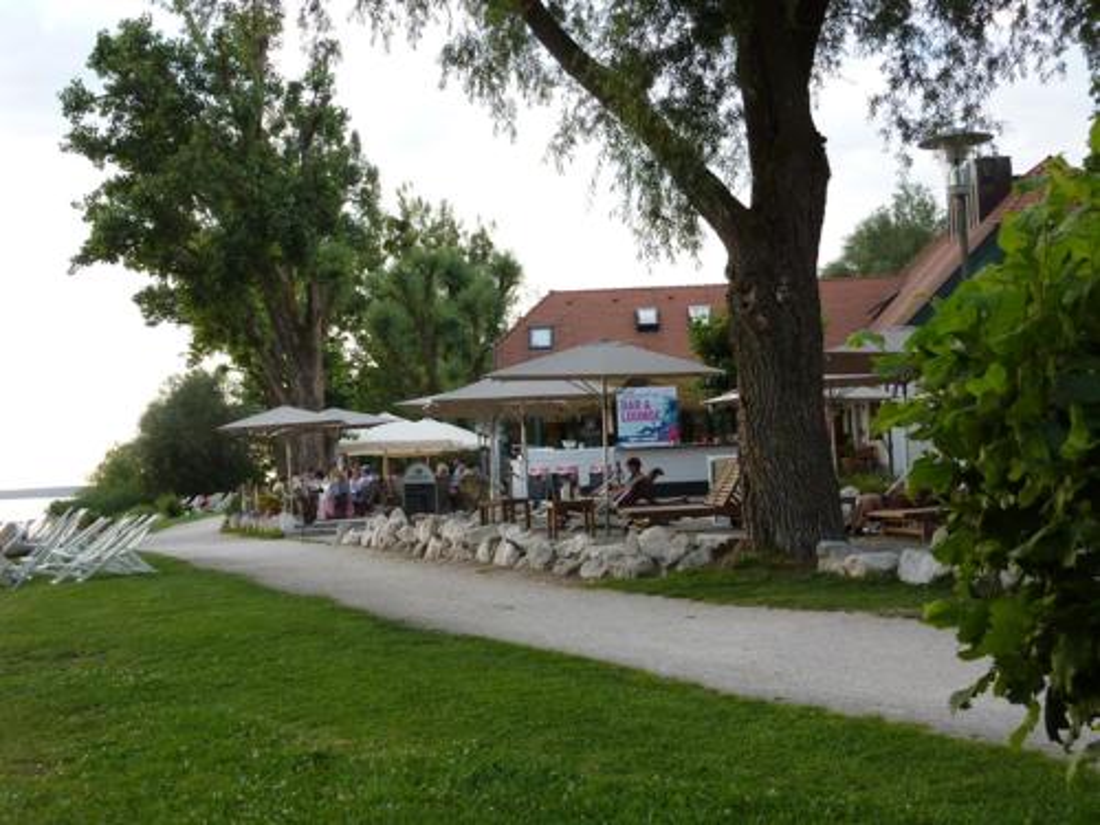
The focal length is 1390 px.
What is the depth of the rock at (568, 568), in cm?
1489.8
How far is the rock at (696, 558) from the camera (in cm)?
1381.2
